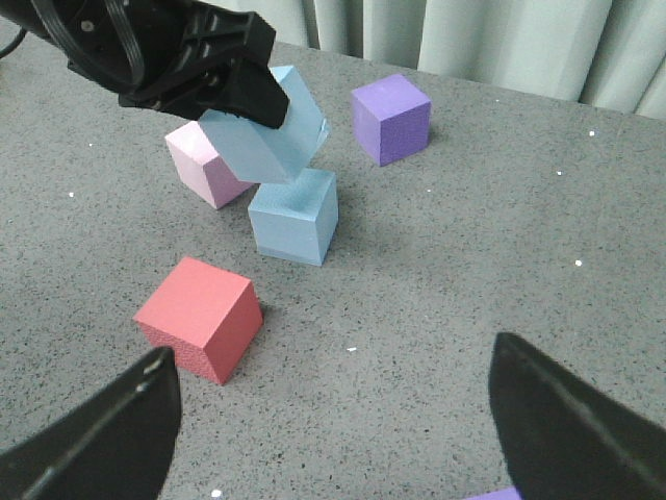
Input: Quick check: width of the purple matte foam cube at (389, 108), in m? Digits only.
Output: 0.086
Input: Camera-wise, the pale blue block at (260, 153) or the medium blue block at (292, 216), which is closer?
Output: pale blue block
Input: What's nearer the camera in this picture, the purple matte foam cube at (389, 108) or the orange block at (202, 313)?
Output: orange block
